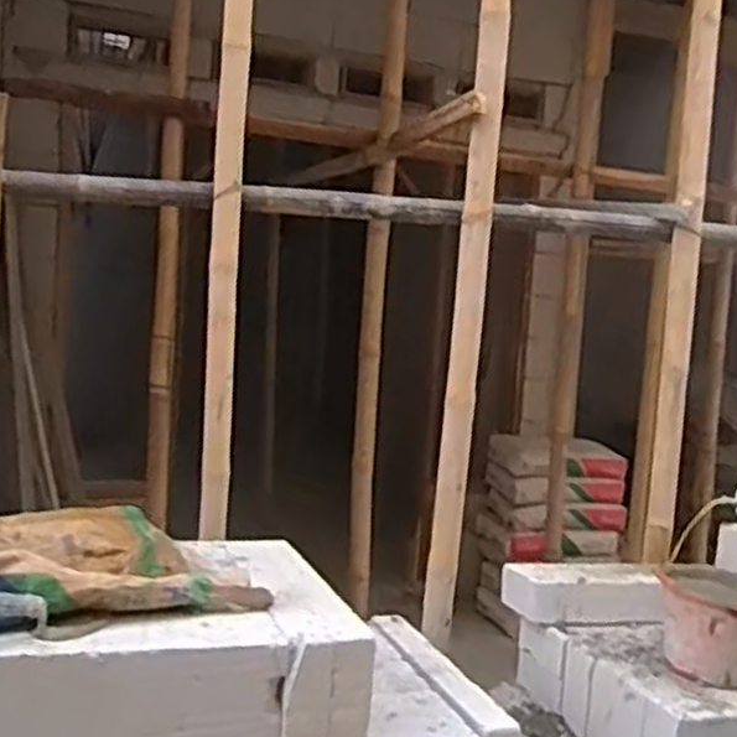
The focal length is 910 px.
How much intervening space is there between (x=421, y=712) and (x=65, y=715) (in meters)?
0.65

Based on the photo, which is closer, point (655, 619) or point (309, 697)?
point (309, 697)

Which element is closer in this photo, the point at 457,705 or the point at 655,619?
the point at 457,705

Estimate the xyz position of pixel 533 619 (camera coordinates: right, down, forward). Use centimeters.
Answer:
(39.6, 60.5, 218.9)

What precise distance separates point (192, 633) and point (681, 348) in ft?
5.44

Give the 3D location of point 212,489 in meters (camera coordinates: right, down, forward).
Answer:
(-0.368, 0.287, 2.143)

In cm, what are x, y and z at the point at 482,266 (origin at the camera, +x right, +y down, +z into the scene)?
(28.8, -25.6, 229.8)

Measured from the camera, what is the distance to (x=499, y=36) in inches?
87.78

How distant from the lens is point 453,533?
234.7 centimetres

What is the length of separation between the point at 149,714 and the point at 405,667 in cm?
64.9

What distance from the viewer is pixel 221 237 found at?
2.10 m

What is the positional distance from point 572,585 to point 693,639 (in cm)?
33.4

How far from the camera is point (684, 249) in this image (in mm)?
2475

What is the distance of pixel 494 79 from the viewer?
2.24 meters

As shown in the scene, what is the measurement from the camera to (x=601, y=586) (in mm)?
2192

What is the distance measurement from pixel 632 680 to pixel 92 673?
109.8 centimetres

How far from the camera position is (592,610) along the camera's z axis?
7.162 feet

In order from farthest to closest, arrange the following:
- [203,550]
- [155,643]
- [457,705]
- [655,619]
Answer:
[655,619]
[203,550]
[457,705]
[155,643]

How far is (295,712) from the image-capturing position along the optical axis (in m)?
1.49

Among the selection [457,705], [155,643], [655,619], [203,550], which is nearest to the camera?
[155,643]

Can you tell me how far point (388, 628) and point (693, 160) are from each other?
1.54 m

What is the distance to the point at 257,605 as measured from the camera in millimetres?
1605
